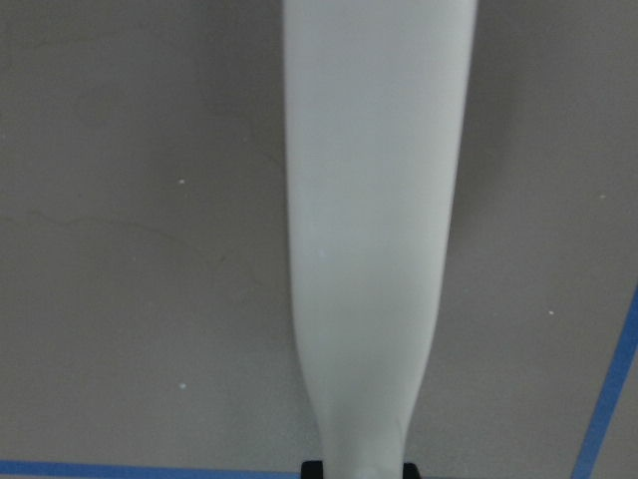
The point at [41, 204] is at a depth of 7.6 inches.
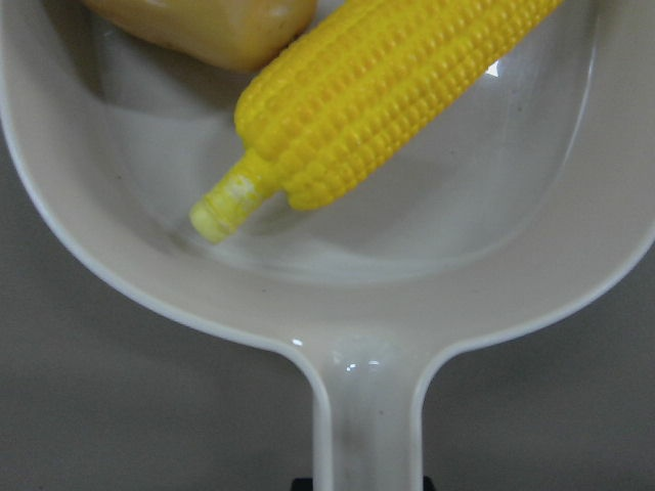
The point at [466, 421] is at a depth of 8.1 inches.
